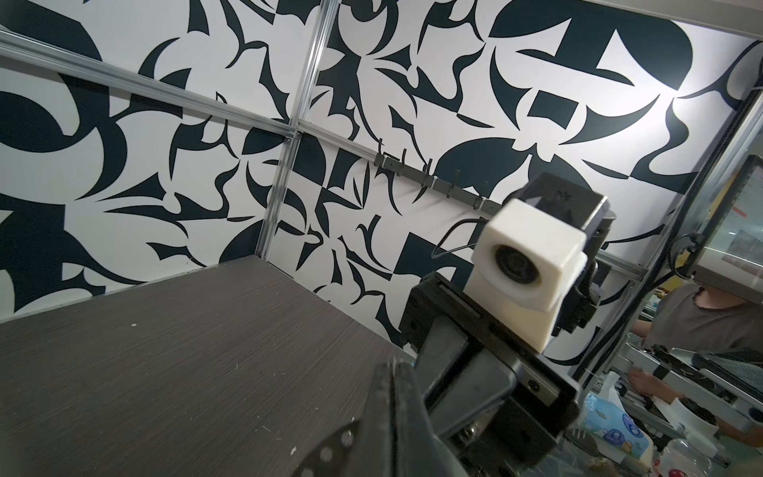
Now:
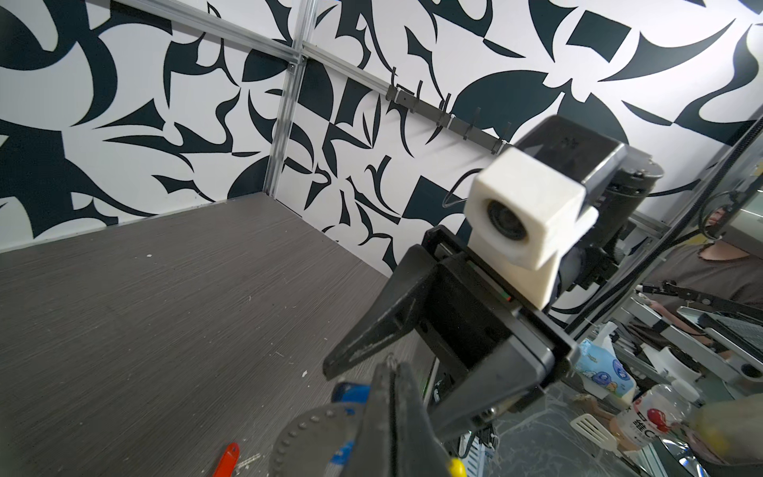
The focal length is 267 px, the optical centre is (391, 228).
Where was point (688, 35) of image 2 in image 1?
[625, 107]
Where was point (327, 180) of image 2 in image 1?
[319, 240]
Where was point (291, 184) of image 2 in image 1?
[283, 246]
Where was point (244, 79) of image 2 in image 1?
[244, 152]
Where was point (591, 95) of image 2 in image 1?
[555, 156]
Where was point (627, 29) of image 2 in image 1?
[575, 103]
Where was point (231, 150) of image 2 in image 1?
[227, 216]
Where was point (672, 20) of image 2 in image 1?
[610, 95]
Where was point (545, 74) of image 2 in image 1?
[513, 140]
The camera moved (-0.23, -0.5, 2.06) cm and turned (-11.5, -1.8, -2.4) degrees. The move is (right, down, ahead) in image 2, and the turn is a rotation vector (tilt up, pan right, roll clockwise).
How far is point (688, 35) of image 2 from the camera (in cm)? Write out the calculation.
In image 1: (625, 107)
Lens distortion: small, but non-square pixels can throw off triangulation
Depth ≈ 50.1 cm
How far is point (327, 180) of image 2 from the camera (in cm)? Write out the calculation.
In image 1: (319, 240)
Lens distortion: small
With the camera's turn undone = (319, 240) rotated by (11.5, 1.8, 2.4) degrees = (328, 183)
Disparity in y = 183 − 180 = 3 px, too small to triangulate
Depth ≈ 88.1 cm
